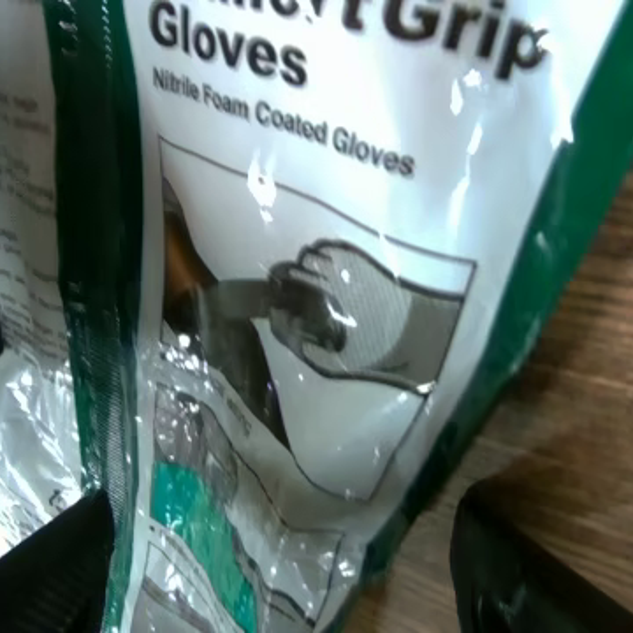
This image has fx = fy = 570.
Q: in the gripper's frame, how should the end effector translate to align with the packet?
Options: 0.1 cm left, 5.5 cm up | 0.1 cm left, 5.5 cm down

0.1 cm left, 5.5 cm up

